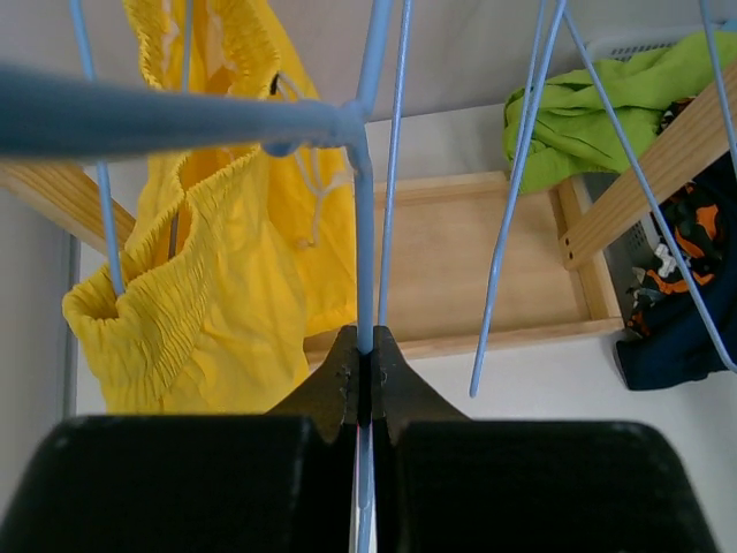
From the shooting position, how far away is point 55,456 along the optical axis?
32 mm

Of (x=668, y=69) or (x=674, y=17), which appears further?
(x=674, y=17)

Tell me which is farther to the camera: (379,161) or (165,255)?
(379,161)

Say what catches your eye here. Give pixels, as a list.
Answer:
- blue hanger wire (363,230)

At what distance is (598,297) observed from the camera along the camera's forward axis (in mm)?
578

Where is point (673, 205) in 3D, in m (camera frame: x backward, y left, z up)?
(-0.522, -0.352, 0.084)

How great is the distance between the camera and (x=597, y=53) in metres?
0.635

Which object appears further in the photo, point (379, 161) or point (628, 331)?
point (379, 161)

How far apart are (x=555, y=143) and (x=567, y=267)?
17.3 cm

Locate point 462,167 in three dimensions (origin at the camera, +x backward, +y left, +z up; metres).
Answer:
(-0.688, -0.137, 0.168)

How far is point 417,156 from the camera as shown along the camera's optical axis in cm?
69.6

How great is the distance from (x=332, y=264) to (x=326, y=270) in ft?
0.044

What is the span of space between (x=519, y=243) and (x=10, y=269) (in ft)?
2.255

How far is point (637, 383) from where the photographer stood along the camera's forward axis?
56.5 centimetres

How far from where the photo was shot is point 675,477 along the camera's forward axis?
3.1 cm

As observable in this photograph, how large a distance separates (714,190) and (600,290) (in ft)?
0.540

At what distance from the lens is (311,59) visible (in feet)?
1.917

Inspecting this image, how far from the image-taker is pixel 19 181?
0.958ft
